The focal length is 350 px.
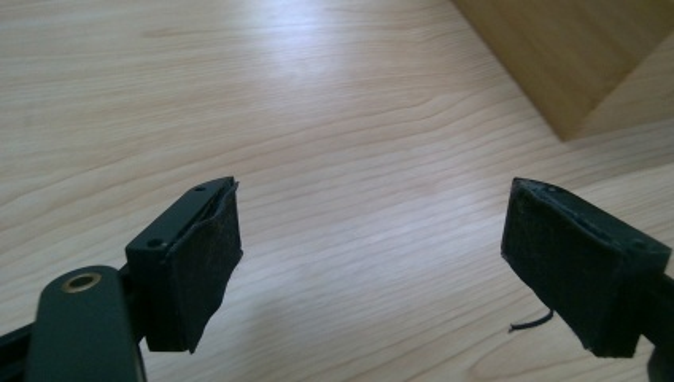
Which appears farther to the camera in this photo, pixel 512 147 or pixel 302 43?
pixel 302 43

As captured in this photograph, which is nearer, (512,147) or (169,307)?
(169,307)

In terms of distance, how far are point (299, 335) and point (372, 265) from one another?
0.040 metres

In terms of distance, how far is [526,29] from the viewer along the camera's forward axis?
19.2cm

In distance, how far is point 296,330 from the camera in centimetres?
12.7

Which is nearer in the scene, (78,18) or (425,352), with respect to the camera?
(425,352)

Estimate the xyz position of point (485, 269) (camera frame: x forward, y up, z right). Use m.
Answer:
(0.145, -0.034, 0.063)

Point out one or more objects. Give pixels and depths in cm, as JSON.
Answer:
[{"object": "box", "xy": [574, 54], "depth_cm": 16.9}]

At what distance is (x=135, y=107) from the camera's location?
0.176 meters

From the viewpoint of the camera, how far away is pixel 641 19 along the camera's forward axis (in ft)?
0.456

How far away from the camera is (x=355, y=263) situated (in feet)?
0.466

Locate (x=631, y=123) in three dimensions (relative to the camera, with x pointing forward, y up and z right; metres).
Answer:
(0.189, 0.037, 0.164)

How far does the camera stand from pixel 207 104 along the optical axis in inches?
7.11

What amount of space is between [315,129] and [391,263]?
0.078 meters

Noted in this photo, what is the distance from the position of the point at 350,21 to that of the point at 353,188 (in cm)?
12.9

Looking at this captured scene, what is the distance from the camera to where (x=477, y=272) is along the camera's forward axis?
14.4cm

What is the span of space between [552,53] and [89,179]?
23.6cm

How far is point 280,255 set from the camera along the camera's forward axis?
142 millimetres
